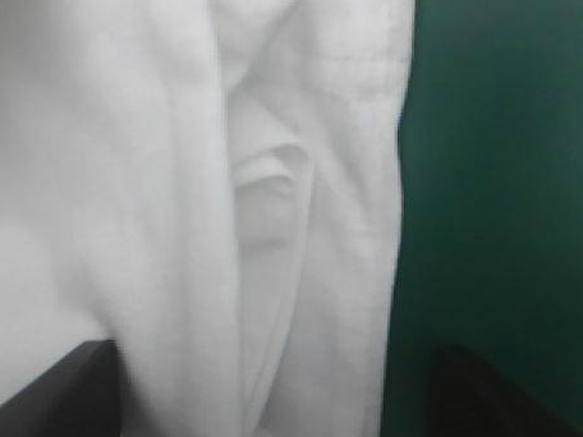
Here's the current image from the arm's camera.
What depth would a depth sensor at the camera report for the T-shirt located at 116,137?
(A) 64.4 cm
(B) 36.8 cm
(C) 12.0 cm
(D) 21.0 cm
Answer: (C)
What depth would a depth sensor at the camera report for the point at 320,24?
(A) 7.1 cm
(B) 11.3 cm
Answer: (B)
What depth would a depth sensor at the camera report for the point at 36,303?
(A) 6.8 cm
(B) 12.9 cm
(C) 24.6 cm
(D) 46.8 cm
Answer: (B)
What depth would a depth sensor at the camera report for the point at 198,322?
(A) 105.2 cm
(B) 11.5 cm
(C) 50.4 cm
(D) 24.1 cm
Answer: (B)
